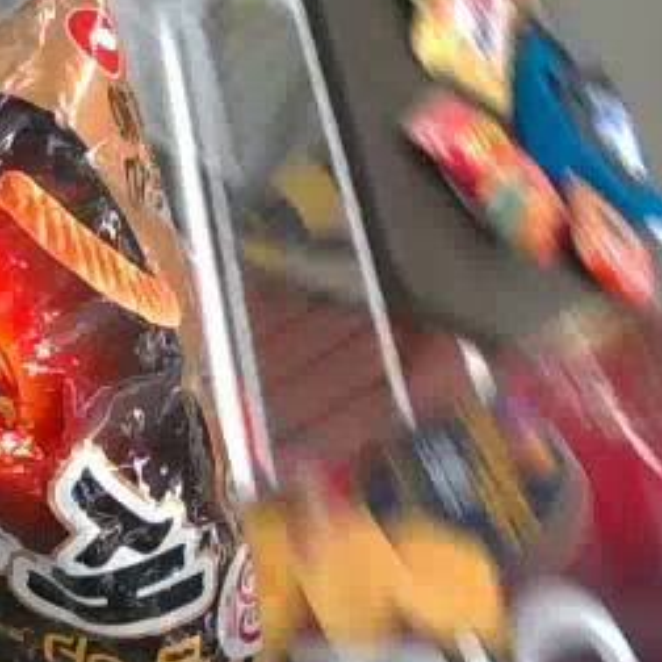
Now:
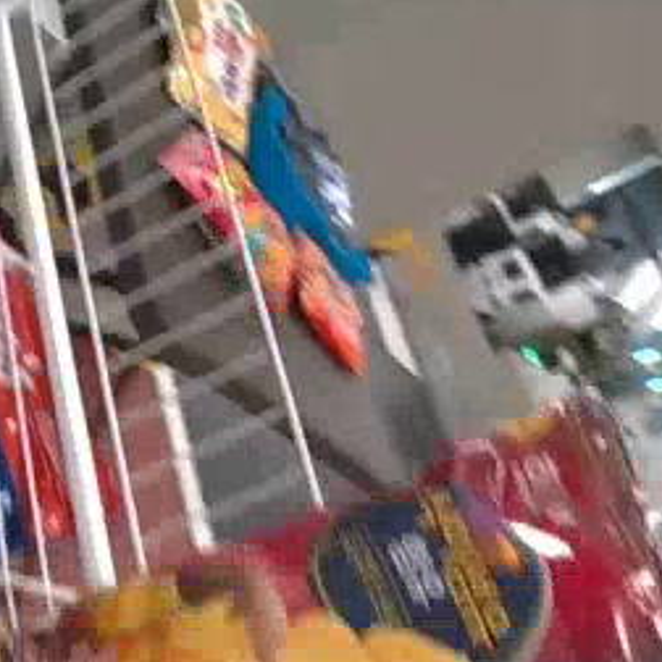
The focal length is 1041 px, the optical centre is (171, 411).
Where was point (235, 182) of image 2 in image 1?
[486, 137]
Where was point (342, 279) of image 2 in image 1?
[629, 223]
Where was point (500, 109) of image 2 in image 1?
out of view
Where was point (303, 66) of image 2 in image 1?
[578, 3]
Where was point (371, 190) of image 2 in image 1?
out of view
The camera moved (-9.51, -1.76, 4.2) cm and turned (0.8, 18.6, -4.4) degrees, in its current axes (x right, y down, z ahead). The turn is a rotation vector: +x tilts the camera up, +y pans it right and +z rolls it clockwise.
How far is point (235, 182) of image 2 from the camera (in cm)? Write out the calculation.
In image 1: (486, 137)
Lens distortion: small
Corrected for the turn = (486, 137) rotated by (-0.8, -18.6, 4.4) degrees = (157, 176)
Disparity in x = 157 - 235 = -78 px
Pixels from centre = 157 - 171 = -14 px
Depth = (focal length * move right - pixels from centre * move ahead) / disparity = (1041 * (-9.51) - (-14) * 4.2) / (-78) = (-9899.91 - (-58.8)) / (-78) = -9841.11 / (-78) = 126.2 cm
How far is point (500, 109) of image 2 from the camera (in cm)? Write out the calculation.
In image 1: out of view, so can't triangulate
Estimated depth ~ 202.1 cm
